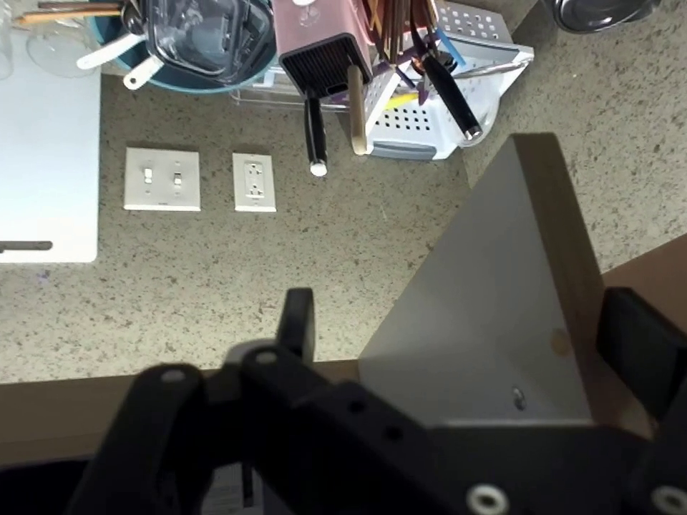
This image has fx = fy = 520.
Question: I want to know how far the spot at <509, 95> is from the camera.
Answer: 96.5 centimeters

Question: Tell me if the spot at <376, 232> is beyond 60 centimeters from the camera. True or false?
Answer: true

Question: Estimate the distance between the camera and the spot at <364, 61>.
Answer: 64.6 centimeters

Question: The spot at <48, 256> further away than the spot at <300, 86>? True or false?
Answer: true

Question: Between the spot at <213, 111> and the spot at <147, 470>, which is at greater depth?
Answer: the spot at <213, 111>

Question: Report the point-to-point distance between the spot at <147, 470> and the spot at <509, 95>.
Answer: 100.2 centimeters

